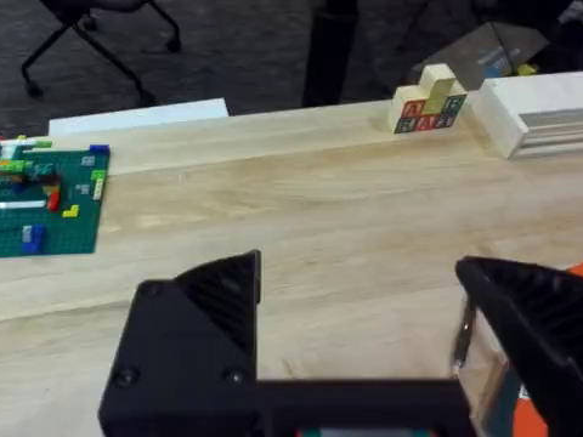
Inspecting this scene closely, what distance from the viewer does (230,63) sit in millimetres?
2012

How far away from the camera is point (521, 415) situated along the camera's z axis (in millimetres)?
387

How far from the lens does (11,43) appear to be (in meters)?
1.976

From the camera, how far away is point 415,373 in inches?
17.21

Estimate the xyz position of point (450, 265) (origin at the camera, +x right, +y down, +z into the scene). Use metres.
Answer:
(0.178, 0.053, 0.511)

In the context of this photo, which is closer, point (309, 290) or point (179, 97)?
point (309, 290)

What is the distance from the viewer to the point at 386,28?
2269mm

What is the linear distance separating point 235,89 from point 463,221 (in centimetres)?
154.7

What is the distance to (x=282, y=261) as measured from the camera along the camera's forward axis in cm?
49.2

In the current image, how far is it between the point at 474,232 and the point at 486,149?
5.74 inches

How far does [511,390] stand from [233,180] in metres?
0.366

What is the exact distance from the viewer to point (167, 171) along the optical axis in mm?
548

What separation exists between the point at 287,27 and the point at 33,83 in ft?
3.949

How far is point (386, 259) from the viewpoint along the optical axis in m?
0.508

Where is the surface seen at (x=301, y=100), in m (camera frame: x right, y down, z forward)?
(0.042, -0.504, 1.897)

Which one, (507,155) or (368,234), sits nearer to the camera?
(368,234)

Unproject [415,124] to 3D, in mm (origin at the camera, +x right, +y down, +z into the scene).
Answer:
(170, -129, 624)

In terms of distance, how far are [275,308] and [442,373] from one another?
174 mm

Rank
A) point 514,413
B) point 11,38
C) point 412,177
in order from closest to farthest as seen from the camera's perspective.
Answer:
1. point 514,413
2. point 412,177
3. point 11,38

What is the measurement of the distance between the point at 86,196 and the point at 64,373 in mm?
205

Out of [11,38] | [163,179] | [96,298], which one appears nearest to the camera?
[96,298]

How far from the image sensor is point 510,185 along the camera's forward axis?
0.591m

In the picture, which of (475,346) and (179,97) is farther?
(179,97)
